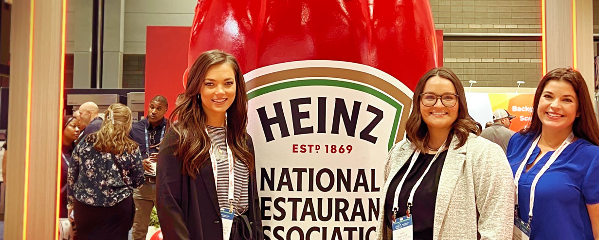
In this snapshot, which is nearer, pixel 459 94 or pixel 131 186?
pixel 459 94

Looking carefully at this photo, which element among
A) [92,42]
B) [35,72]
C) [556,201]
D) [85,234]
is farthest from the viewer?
[92,42]

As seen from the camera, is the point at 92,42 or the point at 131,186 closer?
the point at 131,186

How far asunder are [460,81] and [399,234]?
1.14 ft

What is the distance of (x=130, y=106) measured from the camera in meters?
5.94

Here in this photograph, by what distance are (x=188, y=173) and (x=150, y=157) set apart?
2577 mm

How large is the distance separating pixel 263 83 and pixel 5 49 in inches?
48.4

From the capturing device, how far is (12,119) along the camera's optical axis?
2061 mm

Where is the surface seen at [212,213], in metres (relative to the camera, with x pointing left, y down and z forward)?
(0.18, 0.20, 1.36)

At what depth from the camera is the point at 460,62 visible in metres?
7.99

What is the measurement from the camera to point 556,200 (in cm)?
126

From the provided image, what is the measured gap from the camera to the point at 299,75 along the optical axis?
5.08ft

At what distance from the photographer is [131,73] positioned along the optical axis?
8982 mm

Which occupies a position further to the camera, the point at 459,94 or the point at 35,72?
the point at 35,72

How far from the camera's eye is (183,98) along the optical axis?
142 centimetres

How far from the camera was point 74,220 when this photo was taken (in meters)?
3.02

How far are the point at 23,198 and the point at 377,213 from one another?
1.17m

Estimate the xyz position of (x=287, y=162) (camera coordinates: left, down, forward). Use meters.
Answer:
(0.03, 0.11, 1.56)

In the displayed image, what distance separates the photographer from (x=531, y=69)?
745 centimetres

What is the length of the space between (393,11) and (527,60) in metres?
6.63

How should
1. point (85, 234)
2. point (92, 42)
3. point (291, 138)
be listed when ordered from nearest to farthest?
point (291, 138), point (85, 234), point (92, 42)

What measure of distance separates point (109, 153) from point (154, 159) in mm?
760

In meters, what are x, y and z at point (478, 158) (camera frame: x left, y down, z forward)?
(-0.36, 0.08, 1.26)
